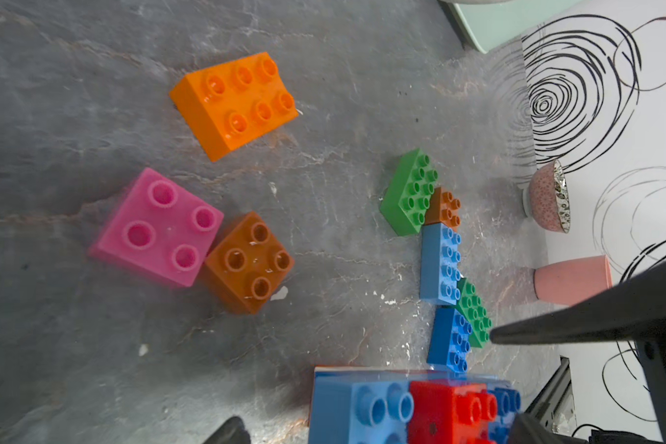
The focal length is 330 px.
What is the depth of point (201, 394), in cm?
14.1
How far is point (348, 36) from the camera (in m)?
0.25
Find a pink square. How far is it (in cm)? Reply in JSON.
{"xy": [157, 234], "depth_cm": 11.9}
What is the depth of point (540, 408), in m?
0.51
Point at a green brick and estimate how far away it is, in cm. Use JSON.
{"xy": [405, 204], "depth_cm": 24.6}
